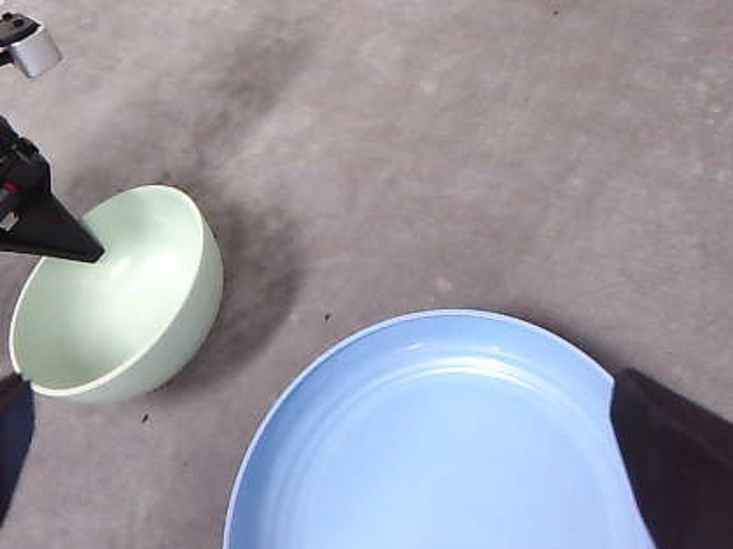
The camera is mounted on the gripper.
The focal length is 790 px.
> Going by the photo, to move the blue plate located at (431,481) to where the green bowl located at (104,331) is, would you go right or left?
Left
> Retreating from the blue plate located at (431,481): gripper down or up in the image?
Up
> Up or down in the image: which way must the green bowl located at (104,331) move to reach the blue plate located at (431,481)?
Down
